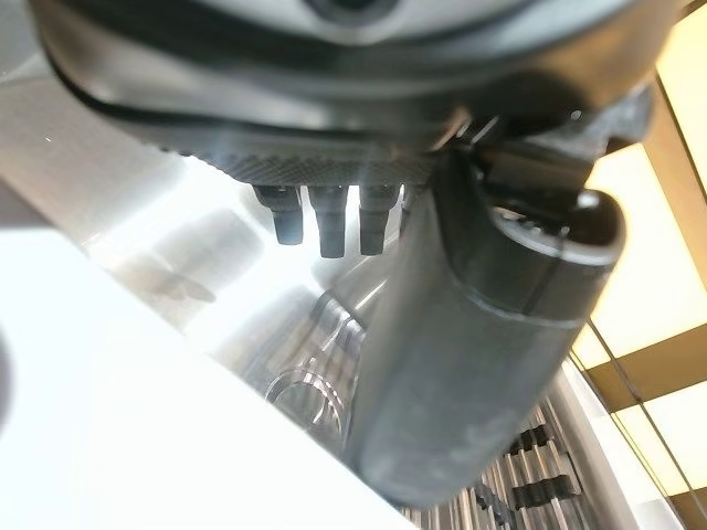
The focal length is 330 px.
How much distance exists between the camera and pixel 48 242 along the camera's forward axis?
0.087 meters

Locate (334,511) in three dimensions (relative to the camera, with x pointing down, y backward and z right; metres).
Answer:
(0.055, -0.080, -0.008)

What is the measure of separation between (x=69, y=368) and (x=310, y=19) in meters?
0.077

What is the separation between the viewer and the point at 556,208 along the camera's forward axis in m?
0.058

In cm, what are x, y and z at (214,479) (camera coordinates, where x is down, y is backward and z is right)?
(4.4, -7.4, -3.4)

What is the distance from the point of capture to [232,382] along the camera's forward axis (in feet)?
0.258

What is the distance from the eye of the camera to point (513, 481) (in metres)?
0.340

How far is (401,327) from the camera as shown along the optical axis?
68 mm

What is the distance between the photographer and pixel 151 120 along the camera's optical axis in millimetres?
57

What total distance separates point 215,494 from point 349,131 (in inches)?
3.11

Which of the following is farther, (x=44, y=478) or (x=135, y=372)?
(x=135, y=372)

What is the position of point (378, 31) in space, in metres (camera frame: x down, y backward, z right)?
(-0.033, -0.045, 0.001)

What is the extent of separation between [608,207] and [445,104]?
32 mm

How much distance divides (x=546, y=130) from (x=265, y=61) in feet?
0.146

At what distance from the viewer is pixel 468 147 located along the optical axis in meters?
0.062

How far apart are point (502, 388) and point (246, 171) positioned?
7.2cm

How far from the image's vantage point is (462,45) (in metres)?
0.047

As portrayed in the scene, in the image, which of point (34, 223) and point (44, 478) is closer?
point (44, 478)

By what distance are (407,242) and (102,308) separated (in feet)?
0.227

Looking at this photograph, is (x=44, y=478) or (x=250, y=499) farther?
(x=250, y=499)

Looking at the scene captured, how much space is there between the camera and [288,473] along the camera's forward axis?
0.080 meters
